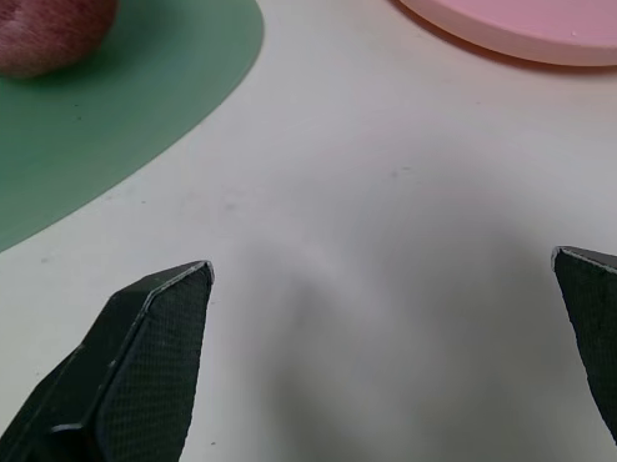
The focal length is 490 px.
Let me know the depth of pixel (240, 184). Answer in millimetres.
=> Approximately 173 millimetres.
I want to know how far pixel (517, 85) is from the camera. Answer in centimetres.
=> The camera is 19.8 centimetres from pixel (517, 85).
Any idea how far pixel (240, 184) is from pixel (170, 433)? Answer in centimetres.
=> I get 10.8 centimetres.
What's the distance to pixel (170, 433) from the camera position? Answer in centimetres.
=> Around 7.7 centimetres.
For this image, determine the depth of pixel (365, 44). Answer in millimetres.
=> Close to 213 millimetres.
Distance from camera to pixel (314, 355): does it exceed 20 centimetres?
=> No
